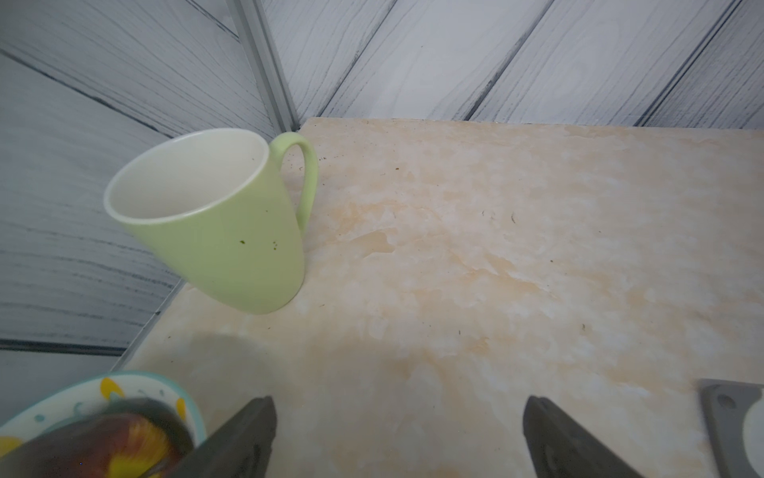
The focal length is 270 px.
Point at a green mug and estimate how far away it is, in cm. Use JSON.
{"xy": [227, 213], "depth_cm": 12.3}
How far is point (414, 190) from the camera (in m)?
0.269
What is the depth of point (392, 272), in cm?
20.9
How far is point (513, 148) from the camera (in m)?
0.311
